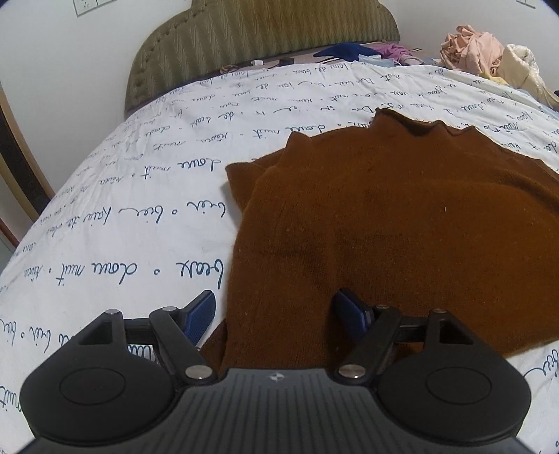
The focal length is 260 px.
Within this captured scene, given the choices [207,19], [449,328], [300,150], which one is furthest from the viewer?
[207,19]

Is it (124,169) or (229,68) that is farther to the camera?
(229,68)

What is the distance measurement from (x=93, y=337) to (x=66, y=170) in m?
1.113

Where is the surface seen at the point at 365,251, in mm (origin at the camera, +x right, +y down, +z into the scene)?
(55, 13, 157)

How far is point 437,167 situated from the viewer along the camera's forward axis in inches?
8.88

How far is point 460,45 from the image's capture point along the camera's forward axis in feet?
2.299

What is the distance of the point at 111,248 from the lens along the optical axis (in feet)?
0.657

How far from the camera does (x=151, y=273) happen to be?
0.183m

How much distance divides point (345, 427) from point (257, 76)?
24.08 inches

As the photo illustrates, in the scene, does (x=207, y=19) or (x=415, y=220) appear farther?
(x=207, y=19)

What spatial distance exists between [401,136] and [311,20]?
4.482 ft

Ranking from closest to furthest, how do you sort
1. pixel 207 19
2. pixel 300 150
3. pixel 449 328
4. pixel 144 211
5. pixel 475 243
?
pixel 449 328 → pixel 475 243 → pixel 144 211 → pixel 300 150 → pixel 207 19

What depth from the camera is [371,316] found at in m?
0.104

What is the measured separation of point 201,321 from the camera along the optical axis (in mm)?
121

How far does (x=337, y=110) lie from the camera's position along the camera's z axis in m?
0.360

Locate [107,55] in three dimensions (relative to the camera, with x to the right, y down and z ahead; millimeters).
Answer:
(-660, -685, 682)

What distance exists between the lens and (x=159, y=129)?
37.3cm

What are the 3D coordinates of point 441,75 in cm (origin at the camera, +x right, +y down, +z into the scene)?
(44.0, -41.7, 50.3)

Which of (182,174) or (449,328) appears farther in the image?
(182,174)

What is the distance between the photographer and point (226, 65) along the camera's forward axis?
1.005 meters

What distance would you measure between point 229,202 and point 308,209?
90 mm

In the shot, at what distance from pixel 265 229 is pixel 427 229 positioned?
0.381 ft

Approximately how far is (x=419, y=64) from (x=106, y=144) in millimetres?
1178
